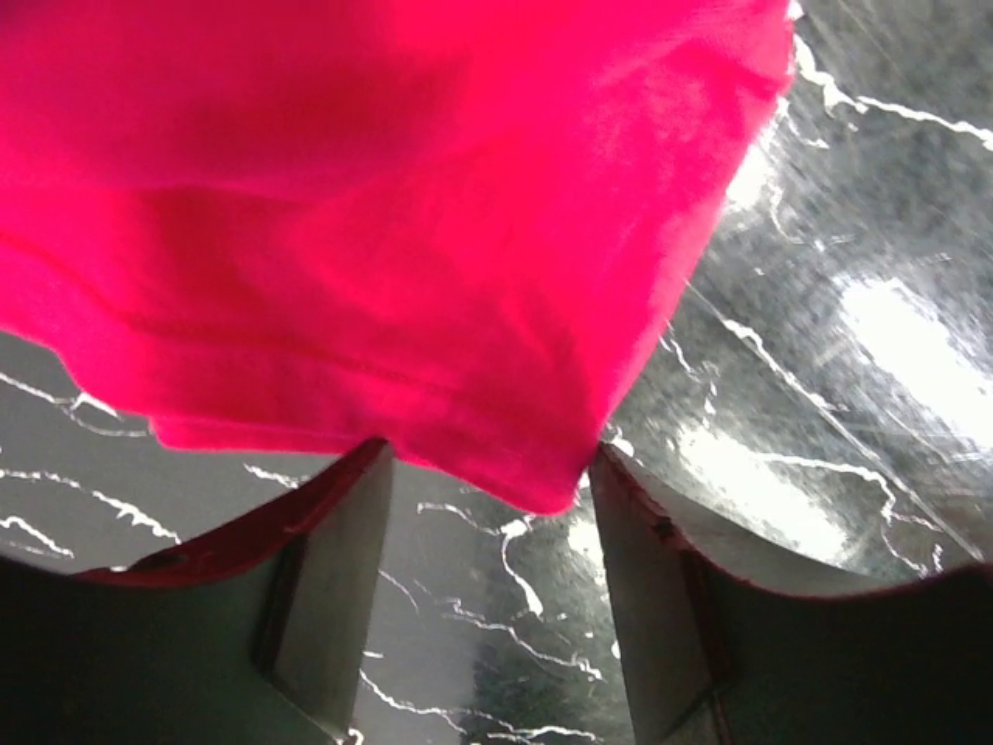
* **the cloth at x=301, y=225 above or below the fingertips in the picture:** above
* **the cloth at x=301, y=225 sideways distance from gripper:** left: 3.6 cm
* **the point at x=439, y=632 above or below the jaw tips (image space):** below
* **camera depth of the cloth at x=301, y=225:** 11.6 cm
